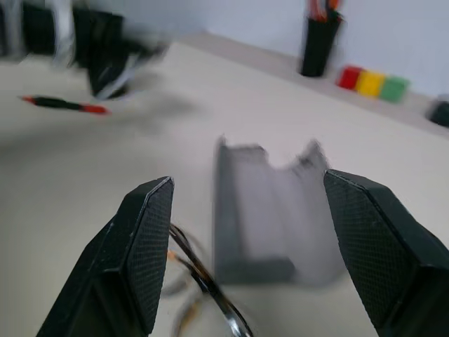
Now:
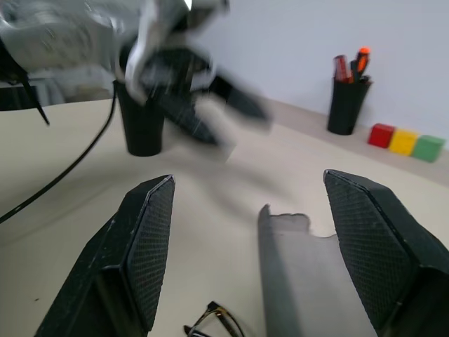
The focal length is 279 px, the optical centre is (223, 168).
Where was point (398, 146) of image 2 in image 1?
[367, 88]
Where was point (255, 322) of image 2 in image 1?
[206, 240]
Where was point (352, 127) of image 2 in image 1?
[322, 68]
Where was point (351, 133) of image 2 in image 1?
[321, 74]
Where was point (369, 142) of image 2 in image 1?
[339, 84]
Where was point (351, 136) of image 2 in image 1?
[321, 78]
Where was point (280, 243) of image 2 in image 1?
[237, 174]
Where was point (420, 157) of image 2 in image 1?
[387, 98]
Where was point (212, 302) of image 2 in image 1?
hidden
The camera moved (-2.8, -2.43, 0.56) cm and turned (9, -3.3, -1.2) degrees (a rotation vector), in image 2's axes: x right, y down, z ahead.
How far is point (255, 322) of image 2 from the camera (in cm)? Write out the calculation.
Same point in image 1: (206, 240)
Lens distortion: small
With the camera's turn undone = (206, 240) rotated by (-9, 3.3, 1.2) degrees = (220, 289)
Shift in x = 220 - 255 = -35 px
Pixels from centre = 220 - 223 = -3 px
Depth = (focal length * move right - pixels from centre * move ahead) / shift = (279 * (-2.8) - (-3) * 0.56) / (-35) = (-781.2 - (-1.68)) / (-35) = -779.52 / (-35) = 22.3 cm
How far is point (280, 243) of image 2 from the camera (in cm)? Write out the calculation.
Same point in image 1: (237, 174)
Lens distortion: small
With the camera's turn undone = (237, 174) rotated by (-9, 3.3, 1.2) degrees = (253, 219)
Shift in x = 253 - 280 = -27 px
Pixels from centre = 253 - 223 = 30 px
Depth = (focal length * move right - pixels from centre * move ahead) / shift = (279 * (-2.8) - 30 * 0.56) / (-27) = (-781.2 - 16.8) / (-27) = -798 / (-27) = 29.6 cm
